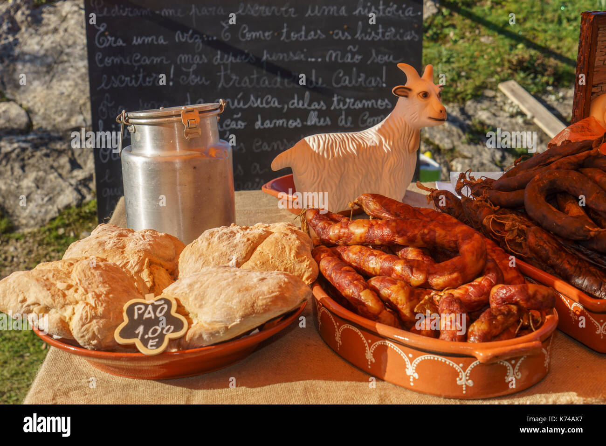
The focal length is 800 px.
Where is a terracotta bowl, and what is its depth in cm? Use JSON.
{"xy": [177, 358], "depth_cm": 96.5}
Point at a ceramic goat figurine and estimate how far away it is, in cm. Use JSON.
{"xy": [368, 149], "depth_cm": 145.2}
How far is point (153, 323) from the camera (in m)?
0.968
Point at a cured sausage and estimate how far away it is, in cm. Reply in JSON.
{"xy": [411, 238], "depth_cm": 109.3}
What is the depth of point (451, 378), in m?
0.961
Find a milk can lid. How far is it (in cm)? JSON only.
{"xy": [175, 111], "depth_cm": 125.2}
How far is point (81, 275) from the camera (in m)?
0.999
